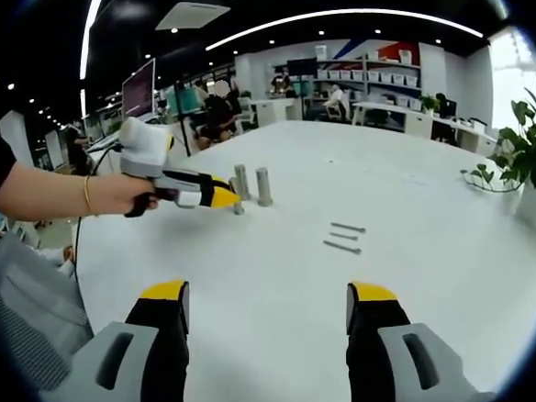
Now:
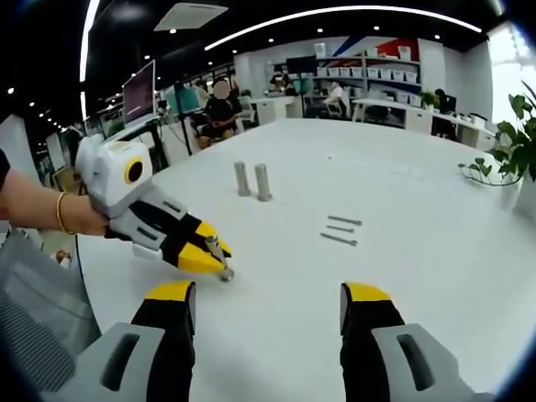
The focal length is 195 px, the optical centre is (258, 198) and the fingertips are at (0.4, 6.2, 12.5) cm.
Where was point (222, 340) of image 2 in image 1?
[222, 343]
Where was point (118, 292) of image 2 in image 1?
[113, 294]
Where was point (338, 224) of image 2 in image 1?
[341, 231]
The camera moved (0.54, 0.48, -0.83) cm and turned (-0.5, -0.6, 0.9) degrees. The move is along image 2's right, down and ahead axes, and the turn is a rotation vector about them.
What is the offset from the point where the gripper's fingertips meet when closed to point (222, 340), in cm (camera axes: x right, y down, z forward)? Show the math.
Same point in image 1: (222, 343)
Lens distortion: too large to triangulate
Depth ≈ 14.8 cm
Right of the camera ≈ -3.4 cm
Down from the camera ≈ 13.5 cm
Offset = (right, down, depth) - fingertips = (-3.4, 13.5, 14.8) - (0.4, 6.2, 12.5) = (-3.8, 7.3, 2.3) cm
Is that point where the fingertips would close? no
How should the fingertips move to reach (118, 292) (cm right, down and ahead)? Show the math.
Same point in image 1: (113, 294)
Lens distortion: too large to triangulate
Depth ≈ 19.7 cm
Right of the camera ≈ -19.6 cm
Down from the camera ≈ 13.1 cm
Offset = (right, down, depth) - fingertips = (-19.6, 13.1, 19.7) - (0.4, 6.2, 12.5) = (-20.0, 6.9, 7.2) cm
Is that point where the fingertips would close? no
